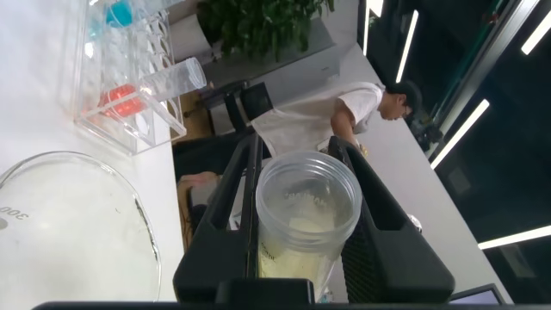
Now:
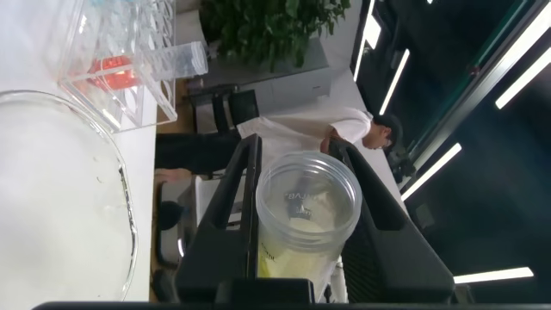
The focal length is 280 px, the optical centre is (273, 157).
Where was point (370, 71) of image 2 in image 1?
[379, 41]
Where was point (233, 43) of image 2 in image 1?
[235, 39]
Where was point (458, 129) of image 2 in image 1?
[483, 84]
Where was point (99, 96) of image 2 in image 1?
[112, 124]
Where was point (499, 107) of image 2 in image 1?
[526, 52]
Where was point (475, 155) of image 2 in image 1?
[506, 109]
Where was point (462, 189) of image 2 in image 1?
[496, 147]
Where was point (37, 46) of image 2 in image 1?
[50, 91]
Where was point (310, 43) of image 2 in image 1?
[312, 24]
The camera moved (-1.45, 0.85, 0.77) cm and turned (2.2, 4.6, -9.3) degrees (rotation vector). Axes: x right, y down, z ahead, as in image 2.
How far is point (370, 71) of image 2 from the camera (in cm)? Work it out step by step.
In image 1: (379, 41)
Lens distortion: small
Corrected for the turn = (379, 41) rotated by (-2.2, -4.6, 9.3) degrees = (368, 72)
Disparity in x = 368 - 370 = -2 px, too small to triangulate
Depth by eye ≈ 533.7 cm
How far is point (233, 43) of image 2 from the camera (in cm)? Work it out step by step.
In image 1: (235, 39)
Lens distortion: small
Corrected for the turn = (235, 39) rotated by (-2.2, -4.6, 9.3) degrees = (231, 44)
Disparity in x = 231 - 233 = -2 px, too small to triangulate
Depth by eye ≈ 276.6 cm
